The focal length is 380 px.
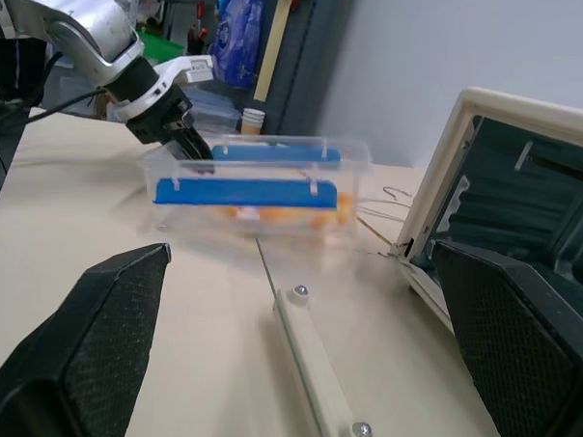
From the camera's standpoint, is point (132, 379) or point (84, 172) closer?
point (132, 379)

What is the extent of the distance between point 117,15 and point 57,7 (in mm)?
44

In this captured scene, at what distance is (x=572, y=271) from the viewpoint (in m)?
0.396

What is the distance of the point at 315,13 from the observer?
0.995 meters

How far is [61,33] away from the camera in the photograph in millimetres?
308

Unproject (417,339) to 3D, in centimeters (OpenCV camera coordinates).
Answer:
(9.9, 9.5, 29.8)

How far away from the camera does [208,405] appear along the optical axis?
7.83 inches

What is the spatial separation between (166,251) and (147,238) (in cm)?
24.9

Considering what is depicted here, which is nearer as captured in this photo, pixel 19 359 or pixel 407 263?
pixel 19 359

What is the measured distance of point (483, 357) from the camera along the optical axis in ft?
0.254

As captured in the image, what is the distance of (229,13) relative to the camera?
1138mm

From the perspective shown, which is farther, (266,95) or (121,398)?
(266,95)

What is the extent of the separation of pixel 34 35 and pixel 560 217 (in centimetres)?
52.3

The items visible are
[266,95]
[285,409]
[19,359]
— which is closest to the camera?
[19,359]

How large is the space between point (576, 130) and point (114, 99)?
367 mm

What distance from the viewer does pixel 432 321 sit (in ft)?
1.075

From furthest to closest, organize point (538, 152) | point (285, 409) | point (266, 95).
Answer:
point (266, 95), point (538, 152), point (285, 409)

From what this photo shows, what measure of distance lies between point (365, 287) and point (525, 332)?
0.292 metres

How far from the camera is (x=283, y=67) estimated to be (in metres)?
1.076

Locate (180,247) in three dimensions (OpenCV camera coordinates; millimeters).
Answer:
(-98, 26, 334)

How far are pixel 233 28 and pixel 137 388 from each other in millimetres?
1219

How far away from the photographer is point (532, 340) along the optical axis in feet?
0.210

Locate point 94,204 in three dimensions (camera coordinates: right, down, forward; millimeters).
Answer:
(-189, -13, 359)
